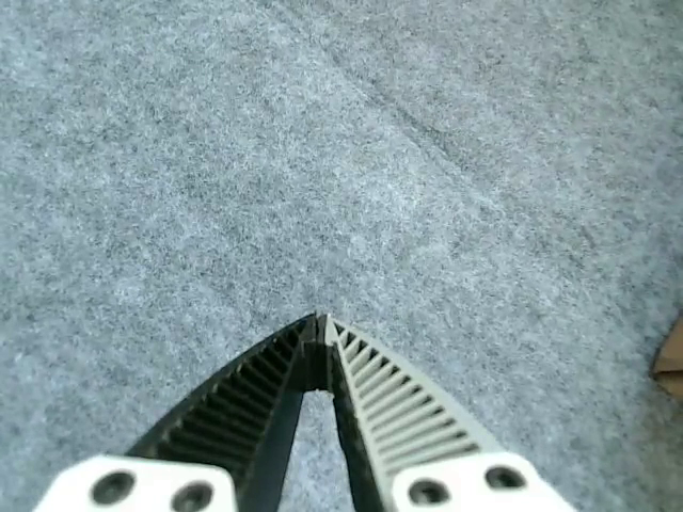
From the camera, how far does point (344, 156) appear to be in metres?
0.181

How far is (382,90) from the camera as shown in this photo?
0.192m

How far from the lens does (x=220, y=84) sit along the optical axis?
0.602ft

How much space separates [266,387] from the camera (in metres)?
0.102

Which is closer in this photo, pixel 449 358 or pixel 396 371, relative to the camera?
pixel 396 371

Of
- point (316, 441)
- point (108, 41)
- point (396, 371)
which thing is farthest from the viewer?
point (108, 41)

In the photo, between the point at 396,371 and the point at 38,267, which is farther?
the point at 38,267

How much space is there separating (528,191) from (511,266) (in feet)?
0.105

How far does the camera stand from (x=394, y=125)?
0.188m

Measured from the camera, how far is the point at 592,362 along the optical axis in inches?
6.71

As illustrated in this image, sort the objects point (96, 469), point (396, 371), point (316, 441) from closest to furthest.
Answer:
point (96, 469) → point (396, 371) → point (316, 441)

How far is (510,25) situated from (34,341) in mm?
219

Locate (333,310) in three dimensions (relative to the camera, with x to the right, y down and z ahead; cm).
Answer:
(-0.3, 1.9, 16.4)

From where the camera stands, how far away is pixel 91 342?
5.97 inches

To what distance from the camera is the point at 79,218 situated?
16.3 cm

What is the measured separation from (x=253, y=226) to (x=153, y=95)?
63mm

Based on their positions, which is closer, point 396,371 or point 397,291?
point 396,371

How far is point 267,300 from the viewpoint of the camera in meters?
0.163

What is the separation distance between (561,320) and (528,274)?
0.020 metres

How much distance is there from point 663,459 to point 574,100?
14.0 centimetres

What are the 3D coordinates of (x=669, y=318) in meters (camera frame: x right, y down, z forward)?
(0.122, 0.024, 0.180)

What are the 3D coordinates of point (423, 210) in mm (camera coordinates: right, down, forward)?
(30, -16, 178)

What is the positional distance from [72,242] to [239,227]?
0.054m
